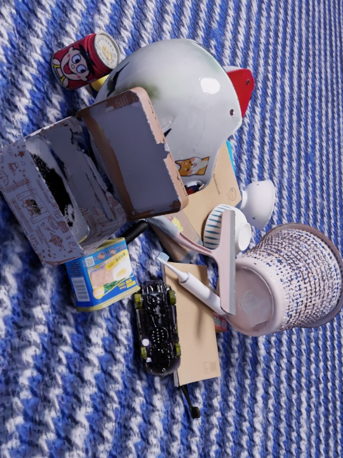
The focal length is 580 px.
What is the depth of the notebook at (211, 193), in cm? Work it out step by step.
Opposite edges: (230, 150), (187, 217)
Real size ≈ 16.3 cm
Apparent size = sqrt((230 - 187)^2 + (217 - 150)^2) = 80 px
Depth = focal length * real size / apparent size = 580 * 16.3 / 80 = 118.2 cm
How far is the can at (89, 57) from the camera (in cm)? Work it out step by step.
Opposite edges: (55, 76), (117, 44)
Real size ≈ 11.0 cm
Apparent size = sqrt((117 - 55)^2 + (76 - 44)^2) = 70 px
Depth = focal length * real size / apparent size = 580 * 11.0 / 70 = 91.1 cm
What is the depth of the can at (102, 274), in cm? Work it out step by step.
Opposite edges: (72, 286), (132, 268)
Real size ≈ 9.4 cm
Apparent size = sqrt((132 - 72)^2 + (286 - 268)^2) = 63 px
Depth = focal length * real size / apparent size = 580 * 9.4 / 63 = 86.5 cm
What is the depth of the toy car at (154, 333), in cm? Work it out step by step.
Opposite edges: (152, 279), (162, 376)
Real size ≈ 16.0 cm
Apparent size = sqrt((162 - 152)^2 + (376 - 279)^2) = 98 px
Depth = focal length * real size / apparent size = 580 * 16.0 / 98 = 94.7 cm
